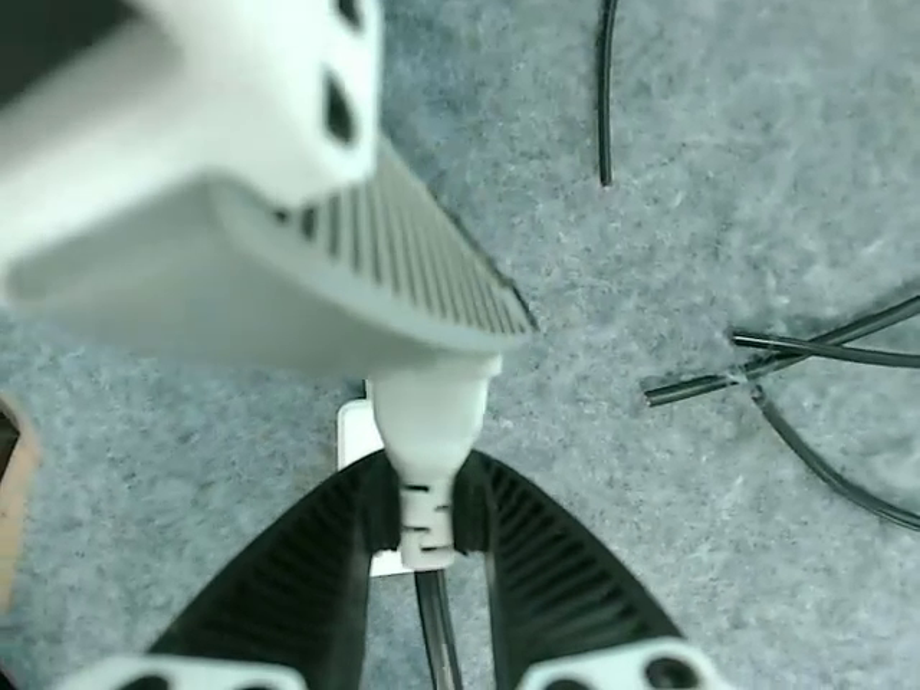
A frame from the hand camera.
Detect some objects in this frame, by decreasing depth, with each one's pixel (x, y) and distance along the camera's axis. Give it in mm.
1. black cable: [900, 516], 210 mm
2. black cable: [742, 338], 202 mm
3. black cable: [605, 62], 194 mm
4. cardboard piece: [15, 482], 185 mm

